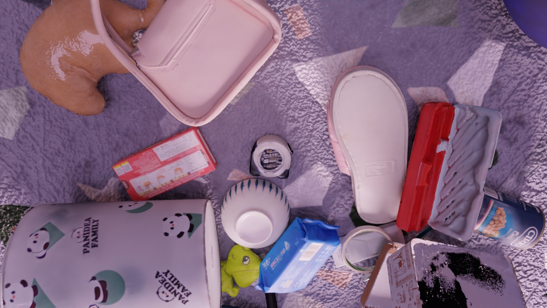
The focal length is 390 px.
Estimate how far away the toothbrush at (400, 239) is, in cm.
67.9
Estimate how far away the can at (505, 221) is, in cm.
62.1
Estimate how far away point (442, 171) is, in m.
0.530
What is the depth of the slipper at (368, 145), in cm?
60.0
